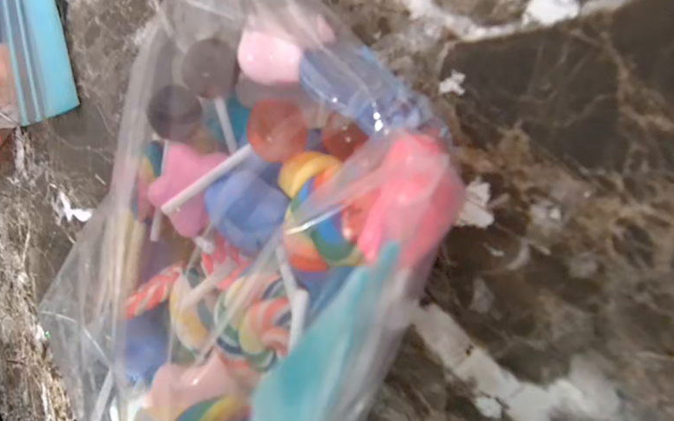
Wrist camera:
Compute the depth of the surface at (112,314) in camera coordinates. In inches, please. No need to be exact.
6 in.
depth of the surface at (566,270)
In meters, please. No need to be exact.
0.12 m.
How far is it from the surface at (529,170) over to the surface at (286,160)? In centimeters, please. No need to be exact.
5 cm.
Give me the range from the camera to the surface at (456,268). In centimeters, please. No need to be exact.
13 cm.
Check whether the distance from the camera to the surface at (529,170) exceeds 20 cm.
No.
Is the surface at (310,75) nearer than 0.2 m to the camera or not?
Yes.
